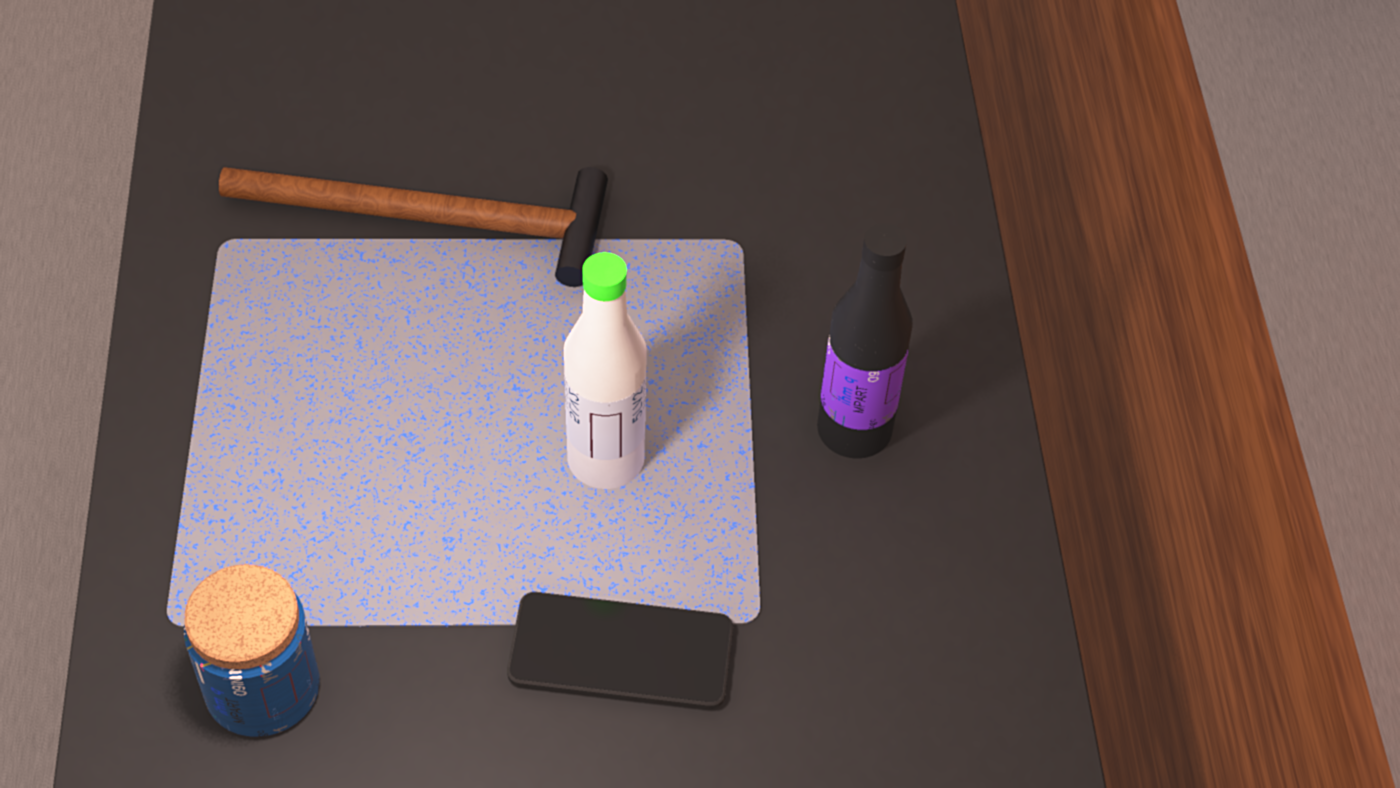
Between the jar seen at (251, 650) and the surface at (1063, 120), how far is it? 99 centimeters
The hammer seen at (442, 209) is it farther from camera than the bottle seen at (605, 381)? Yep
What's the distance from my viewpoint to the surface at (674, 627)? 153 centimeters
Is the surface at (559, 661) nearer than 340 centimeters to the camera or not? Yep
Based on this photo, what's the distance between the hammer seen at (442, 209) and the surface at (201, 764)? 51 centimeters
